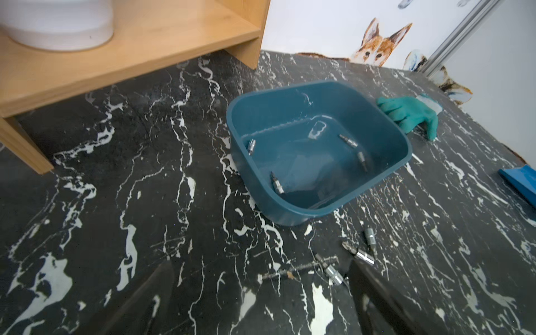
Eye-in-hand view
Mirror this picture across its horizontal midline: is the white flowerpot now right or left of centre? Left.
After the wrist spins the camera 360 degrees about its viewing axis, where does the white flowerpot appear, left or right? Left.
